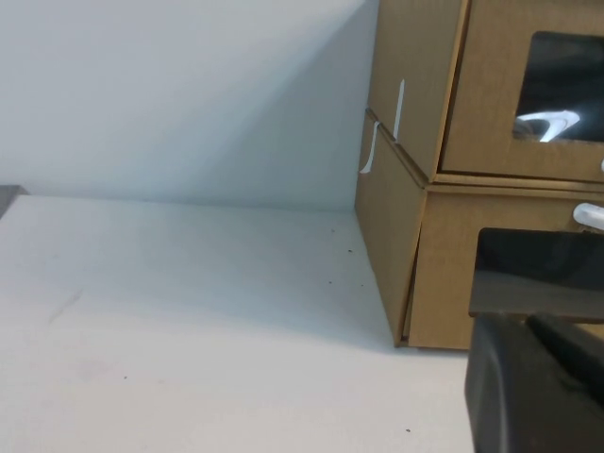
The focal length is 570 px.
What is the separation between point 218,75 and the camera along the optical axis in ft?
2.174

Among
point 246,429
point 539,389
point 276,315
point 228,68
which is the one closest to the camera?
point 539,389

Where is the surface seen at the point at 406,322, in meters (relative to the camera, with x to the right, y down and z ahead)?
(0.085, 0.068, 0.444)

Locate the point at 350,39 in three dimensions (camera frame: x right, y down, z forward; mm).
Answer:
(62, -221, 649)

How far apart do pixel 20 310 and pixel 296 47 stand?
398 mm

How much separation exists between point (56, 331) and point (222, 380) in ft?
0.476

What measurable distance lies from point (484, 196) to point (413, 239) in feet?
0.186

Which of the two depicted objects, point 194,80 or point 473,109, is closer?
point 473,109

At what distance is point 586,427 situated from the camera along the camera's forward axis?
0.077 meters

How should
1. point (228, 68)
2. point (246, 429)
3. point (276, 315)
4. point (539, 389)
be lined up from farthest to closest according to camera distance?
point (228, 68), point (276, 315), point (246, 429), point (539, 389)

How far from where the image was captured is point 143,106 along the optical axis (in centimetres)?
67.7

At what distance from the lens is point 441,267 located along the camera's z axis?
41.9 cm

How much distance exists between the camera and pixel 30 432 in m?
0.352

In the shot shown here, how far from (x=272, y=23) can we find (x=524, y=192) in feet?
1.219

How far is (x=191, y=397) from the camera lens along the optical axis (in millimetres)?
391

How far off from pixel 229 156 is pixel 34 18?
0.259 metres

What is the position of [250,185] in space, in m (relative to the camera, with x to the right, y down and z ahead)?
(-0.057, -0.062, 0.721)

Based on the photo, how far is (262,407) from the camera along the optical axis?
38.6 cm

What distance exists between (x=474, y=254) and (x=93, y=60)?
48.0 centimetres

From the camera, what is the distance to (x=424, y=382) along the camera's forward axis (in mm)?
421

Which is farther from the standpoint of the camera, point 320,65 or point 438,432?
point 320,65

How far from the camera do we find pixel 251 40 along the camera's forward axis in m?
0.648

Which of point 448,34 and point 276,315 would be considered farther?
point 276,315
